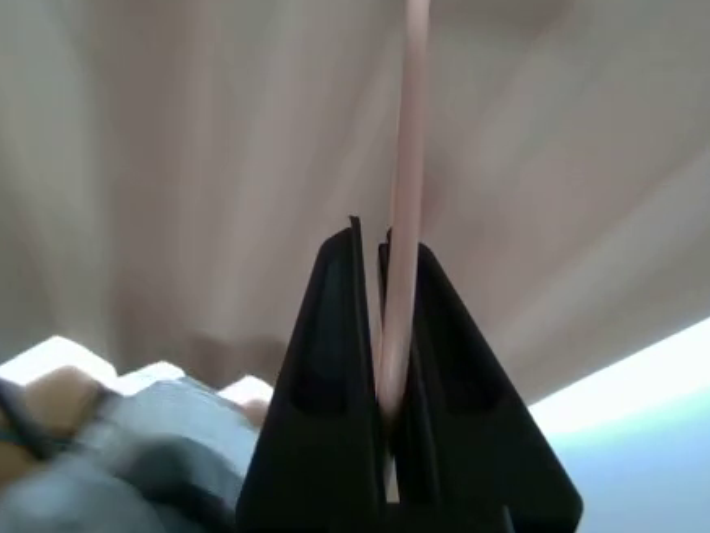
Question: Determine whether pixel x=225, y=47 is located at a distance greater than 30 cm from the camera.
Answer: Yes.

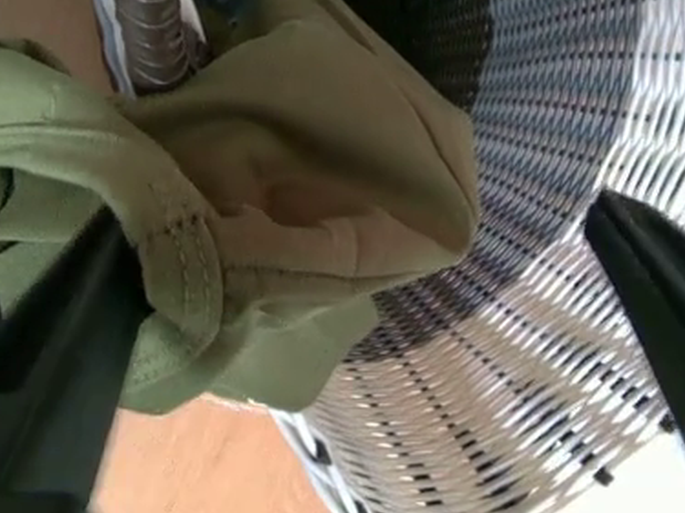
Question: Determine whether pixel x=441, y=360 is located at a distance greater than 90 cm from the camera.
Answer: No.

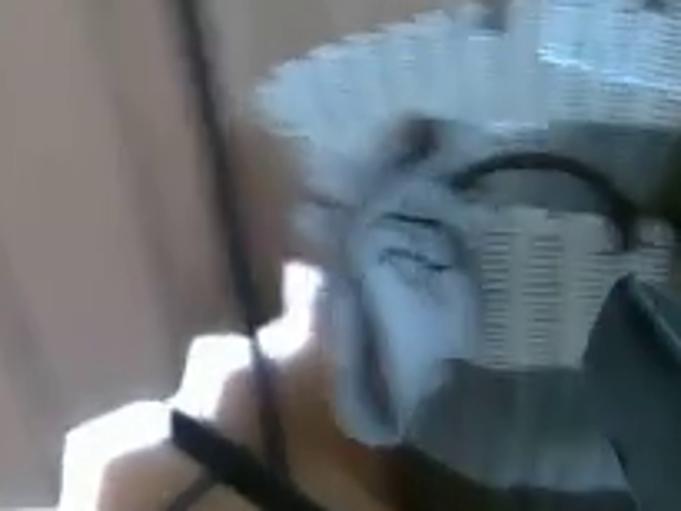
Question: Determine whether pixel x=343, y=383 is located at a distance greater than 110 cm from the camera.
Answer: No.

